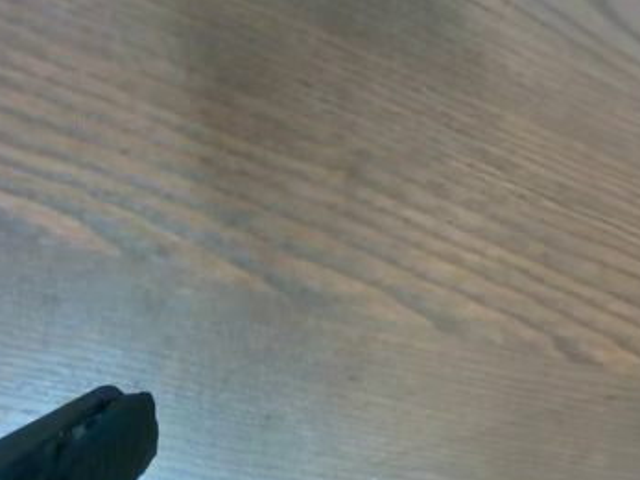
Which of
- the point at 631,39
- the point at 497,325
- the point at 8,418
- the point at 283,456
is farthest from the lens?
the point at 631,39

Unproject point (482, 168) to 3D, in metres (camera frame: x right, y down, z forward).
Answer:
(0.095, -0.041, 0.340)

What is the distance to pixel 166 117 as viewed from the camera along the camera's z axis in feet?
1.004

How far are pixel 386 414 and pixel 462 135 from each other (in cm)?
16.1

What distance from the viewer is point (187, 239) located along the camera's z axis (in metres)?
0.306

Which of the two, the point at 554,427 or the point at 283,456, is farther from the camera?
the point at 554,427

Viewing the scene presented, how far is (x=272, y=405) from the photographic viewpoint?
0.312 meters

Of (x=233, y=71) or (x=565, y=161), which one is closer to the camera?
(x=233, y=71)

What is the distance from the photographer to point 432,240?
332 millimetres

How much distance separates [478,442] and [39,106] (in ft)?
0.919

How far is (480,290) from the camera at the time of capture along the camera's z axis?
0.337m

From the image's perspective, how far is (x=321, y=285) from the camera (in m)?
0.319

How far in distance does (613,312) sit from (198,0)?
0.299 meters

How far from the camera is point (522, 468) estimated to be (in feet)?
1.113

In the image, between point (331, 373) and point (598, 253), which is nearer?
point (331, 373)

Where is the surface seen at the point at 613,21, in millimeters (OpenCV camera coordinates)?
(193, -145, 363)

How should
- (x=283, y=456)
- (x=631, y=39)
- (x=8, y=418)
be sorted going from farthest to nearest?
(x=631, y=39)
(x=283, y=456)
(x=8, y=418)

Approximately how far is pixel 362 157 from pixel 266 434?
15.0 cm

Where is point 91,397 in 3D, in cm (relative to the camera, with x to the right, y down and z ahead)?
(-3.3, 2.3, 9.6)

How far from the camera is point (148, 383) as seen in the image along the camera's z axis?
11.86 inches

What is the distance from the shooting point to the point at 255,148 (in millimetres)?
314

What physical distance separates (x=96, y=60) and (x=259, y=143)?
0.083 meters

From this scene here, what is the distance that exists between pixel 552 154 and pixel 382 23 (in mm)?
129
